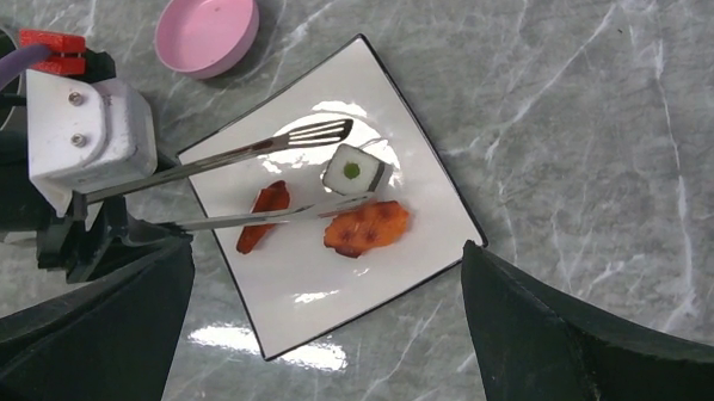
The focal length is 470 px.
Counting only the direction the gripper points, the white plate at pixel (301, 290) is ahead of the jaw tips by 11.8 cm.
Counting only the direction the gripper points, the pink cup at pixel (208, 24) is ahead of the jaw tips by 36.5 cm.
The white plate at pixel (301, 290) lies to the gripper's left.
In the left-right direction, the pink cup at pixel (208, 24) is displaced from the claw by 13.5 cm to the left.
